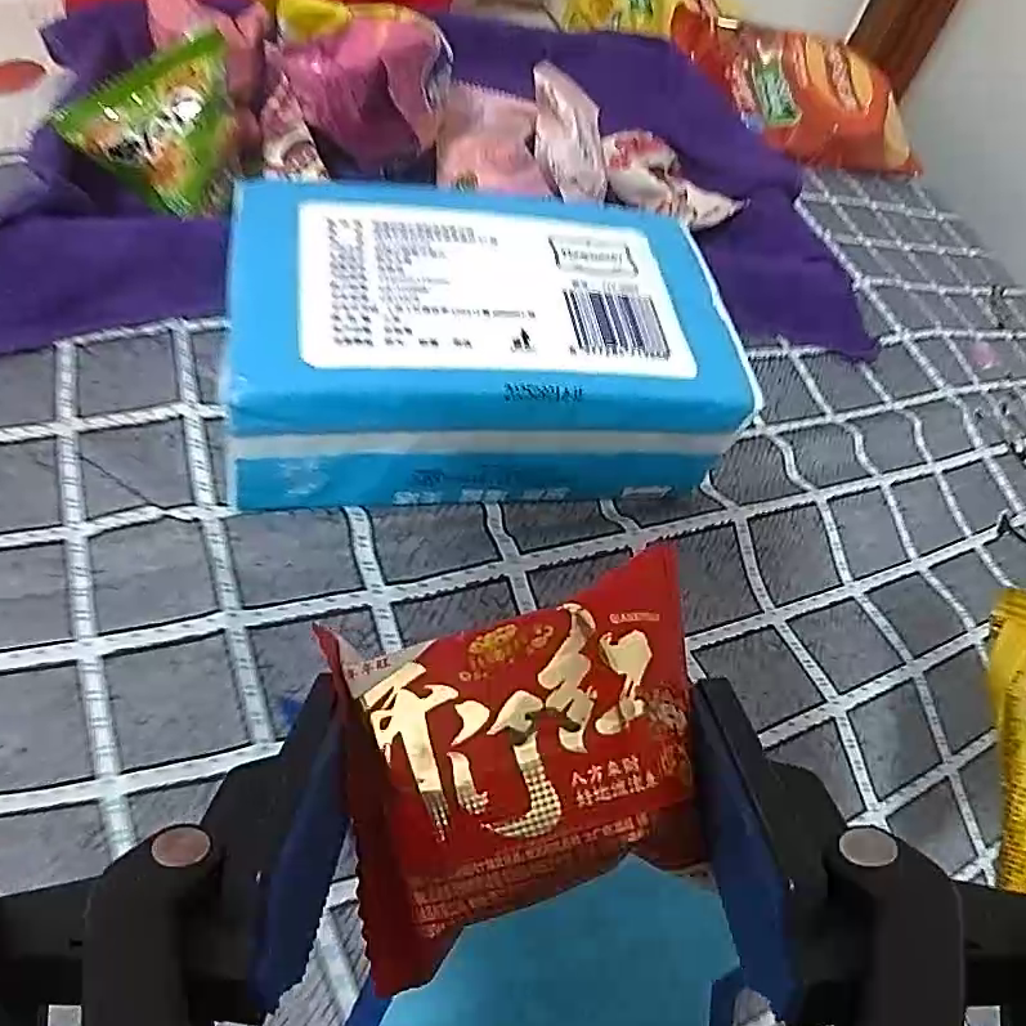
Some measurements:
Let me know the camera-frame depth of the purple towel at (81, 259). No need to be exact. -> 22 cm
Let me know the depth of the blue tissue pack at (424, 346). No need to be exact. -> 20 cm
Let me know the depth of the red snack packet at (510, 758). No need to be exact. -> 10 cm
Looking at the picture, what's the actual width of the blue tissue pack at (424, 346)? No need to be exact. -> 10 cm
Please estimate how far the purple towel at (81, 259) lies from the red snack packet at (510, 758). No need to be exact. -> 22 cm
